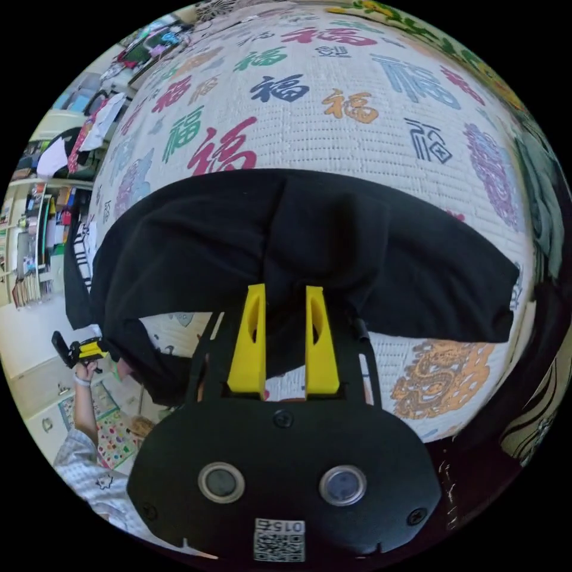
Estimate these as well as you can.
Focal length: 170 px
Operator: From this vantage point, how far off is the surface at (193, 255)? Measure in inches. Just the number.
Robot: 7.2
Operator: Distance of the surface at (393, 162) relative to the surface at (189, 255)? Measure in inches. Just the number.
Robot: 10.0
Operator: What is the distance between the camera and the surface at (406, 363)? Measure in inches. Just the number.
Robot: 6.1
